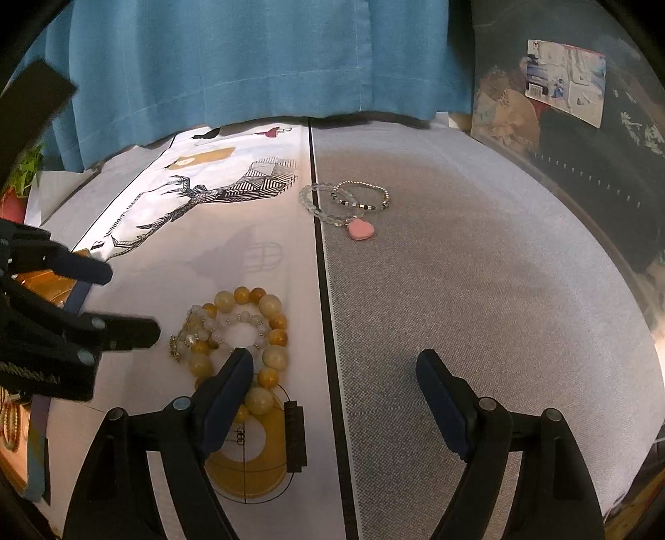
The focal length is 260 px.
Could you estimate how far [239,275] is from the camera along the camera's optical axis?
0.531 ft

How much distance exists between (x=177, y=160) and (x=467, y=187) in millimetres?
449

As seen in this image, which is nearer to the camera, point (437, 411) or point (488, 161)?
point (437, 411)

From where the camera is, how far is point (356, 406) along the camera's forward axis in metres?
0.106

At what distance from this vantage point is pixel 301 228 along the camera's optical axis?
195 millimetres

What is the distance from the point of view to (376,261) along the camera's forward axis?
0.170 metres

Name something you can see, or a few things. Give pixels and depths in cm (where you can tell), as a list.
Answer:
- label [565,83]
- silver bead bracelet [361,195]
- black clip [296,435]: 9.7 cm
- grey mat [477,290]: 15.1 cm
- pink heart charm [360,229]: 18.7 cm
- blue curtain [249,57]

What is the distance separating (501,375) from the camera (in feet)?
0.361

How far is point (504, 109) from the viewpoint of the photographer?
0.308 metres

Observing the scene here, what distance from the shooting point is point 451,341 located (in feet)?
0.417

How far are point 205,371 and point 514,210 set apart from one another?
1.027ft

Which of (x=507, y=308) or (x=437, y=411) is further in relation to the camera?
(x=507, y=308)

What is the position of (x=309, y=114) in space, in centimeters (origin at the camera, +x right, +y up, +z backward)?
(-4.2, 29.9, -39.0)

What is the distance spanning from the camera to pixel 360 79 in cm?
34.7

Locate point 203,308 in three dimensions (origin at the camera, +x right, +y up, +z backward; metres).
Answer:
(-0.078, -0.016, -0.138)

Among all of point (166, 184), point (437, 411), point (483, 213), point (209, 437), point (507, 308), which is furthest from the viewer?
point (166, 184)

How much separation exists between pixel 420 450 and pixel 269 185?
260 millimetres

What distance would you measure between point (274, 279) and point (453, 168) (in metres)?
0.283
